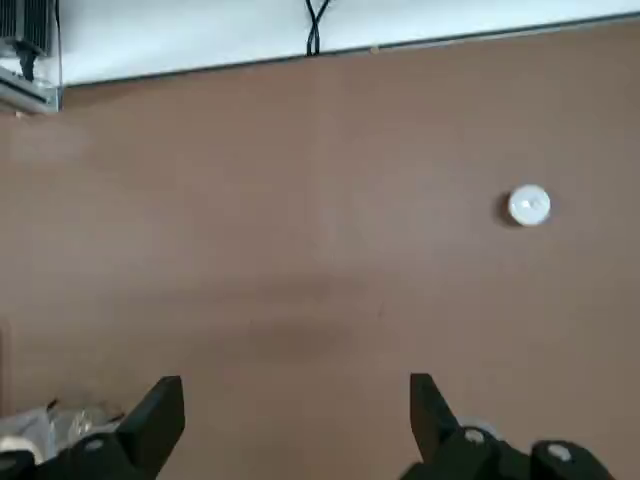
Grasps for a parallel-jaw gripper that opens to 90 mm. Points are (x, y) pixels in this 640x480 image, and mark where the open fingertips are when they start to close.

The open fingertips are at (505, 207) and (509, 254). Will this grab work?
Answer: No

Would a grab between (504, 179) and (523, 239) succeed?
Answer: Yes

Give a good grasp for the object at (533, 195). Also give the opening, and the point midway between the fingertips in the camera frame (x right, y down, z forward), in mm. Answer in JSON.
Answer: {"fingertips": [[515, 182], [530, 231]], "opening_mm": 72, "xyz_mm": [279, -48, 534]}

